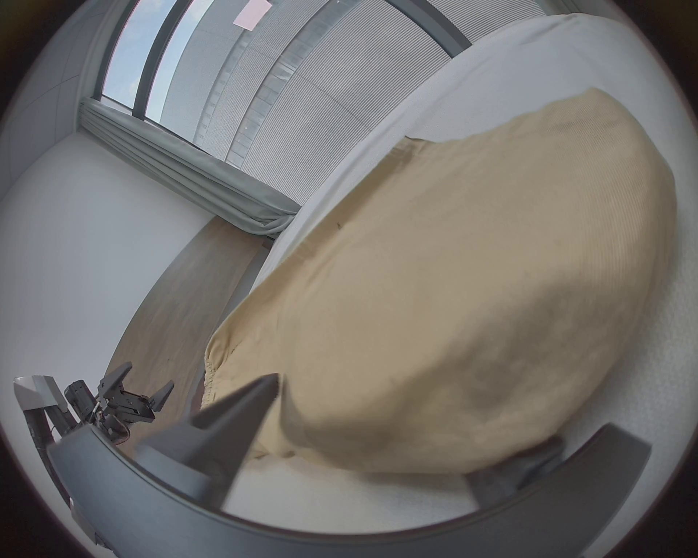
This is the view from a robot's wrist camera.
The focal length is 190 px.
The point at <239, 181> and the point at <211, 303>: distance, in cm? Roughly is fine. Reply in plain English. The vector from the point at <239, 181> to the point at <211, 303> has a length of 74 cm.
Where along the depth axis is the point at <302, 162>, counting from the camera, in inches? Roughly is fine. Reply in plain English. The point at <302, 162> sits 39 in from the camera.
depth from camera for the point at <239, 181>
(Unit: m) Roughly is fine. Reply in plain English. The point at <239, 181> has a depth from the camera of 0.97 m.
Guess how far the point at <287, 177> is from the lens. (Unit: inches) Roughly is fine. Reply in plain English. The point at <287, 177> sits 42 in from the camera.
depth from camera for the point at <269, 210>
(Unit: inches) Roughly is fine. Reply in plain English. The point at <269, 210> appears at a camera distance of 44 in.
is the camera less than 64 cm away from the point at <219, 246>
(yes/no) no
